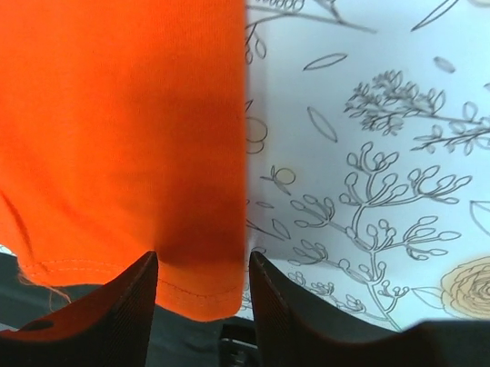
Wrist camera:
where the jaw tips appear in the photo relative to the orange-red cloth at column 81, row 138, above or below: below
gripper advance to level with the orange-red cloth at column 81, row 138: 1.1 in
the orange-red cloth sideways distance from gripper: 1.8 in left
